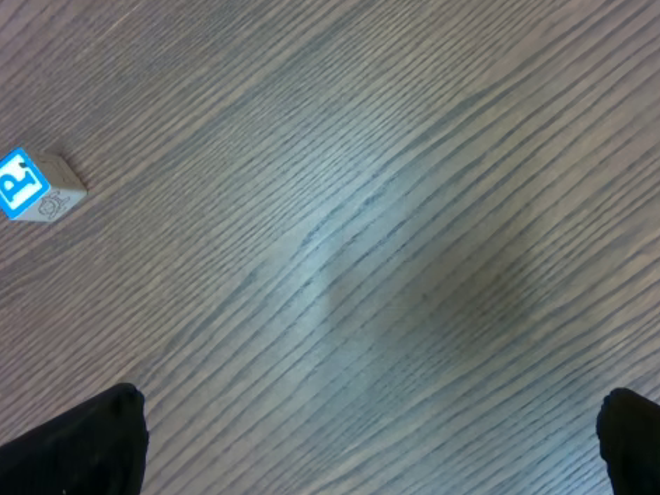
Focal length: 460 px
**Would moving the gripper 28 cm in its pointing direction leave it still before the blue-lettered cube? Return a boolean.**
false

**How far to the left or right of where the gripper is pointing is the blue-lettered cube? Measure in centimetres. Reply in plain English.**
Looks like 19.4 cm to the left.

